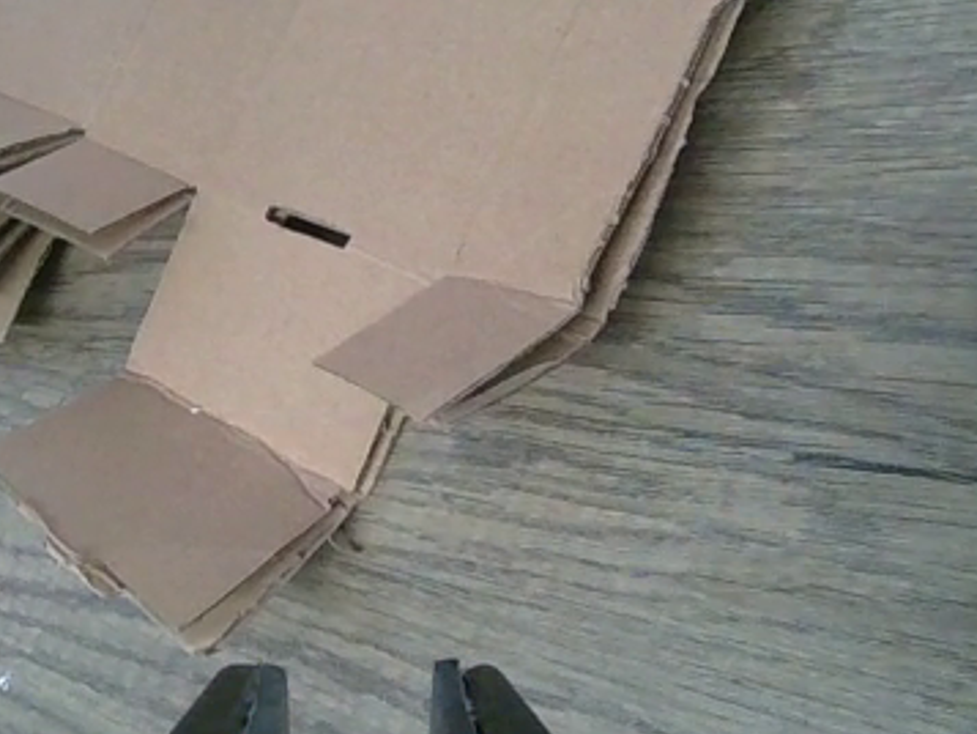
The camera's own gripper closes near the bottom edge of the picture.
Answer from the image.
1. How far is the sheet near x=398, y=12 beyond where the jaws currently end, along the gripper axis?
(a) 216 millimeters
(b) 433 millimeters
(a) 216 millimeters
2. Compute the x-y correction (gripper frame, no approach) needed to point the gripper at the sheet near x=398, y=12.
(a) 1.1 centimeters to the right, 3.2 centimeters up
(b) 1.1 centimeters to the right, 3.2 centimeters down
(a) 1.1 centimeters to the right, 3.2 centimeters up
